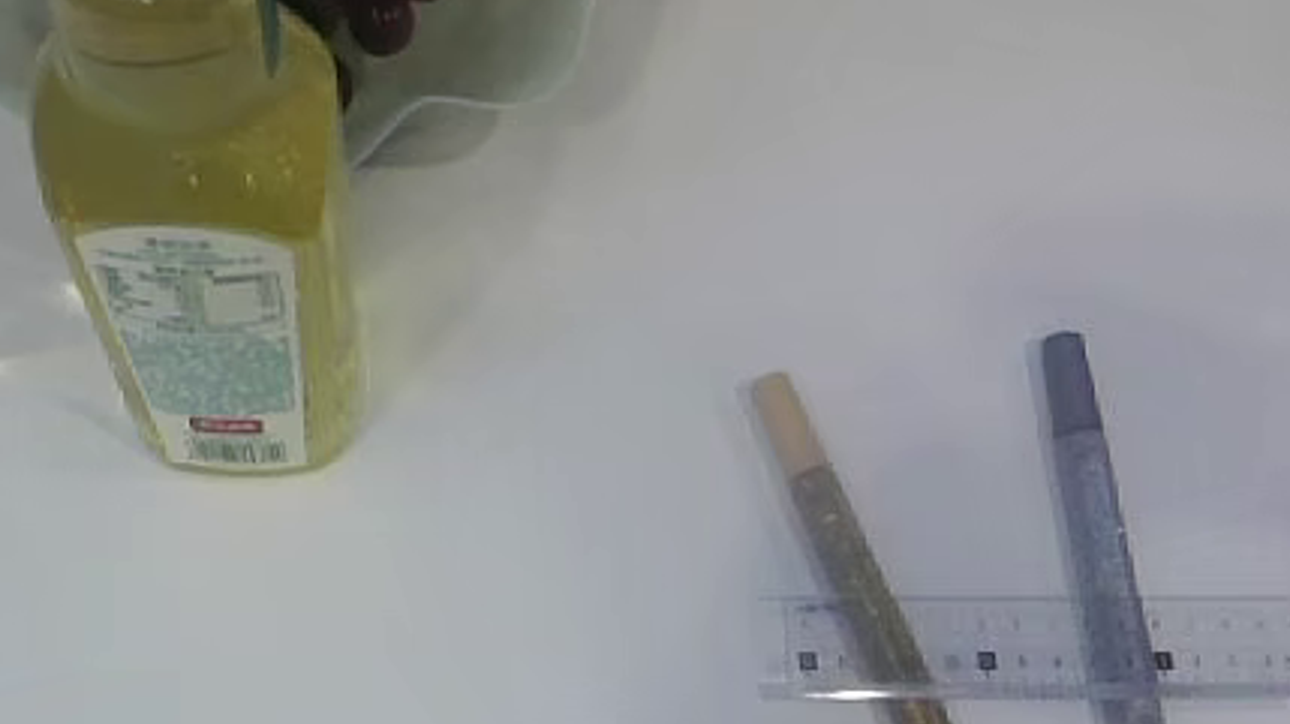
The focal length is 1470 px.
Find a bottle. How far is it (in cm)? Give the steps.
Pixel: (187, 142)
Opposite edges: (44, 188), (343, 163)
Size in the image = sqrt((343 - 44)^2 + (188 - 163)^2) = 300 px
Physical size ≈ 5.9 cm
Distance = focal length * physical size / size in the image = 1470 * 5.9 / 300 = 28.9 cm
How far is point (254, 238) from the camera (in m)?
0.301
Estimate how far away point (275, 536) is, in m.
0.409
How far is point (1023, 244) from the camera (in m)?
0.468
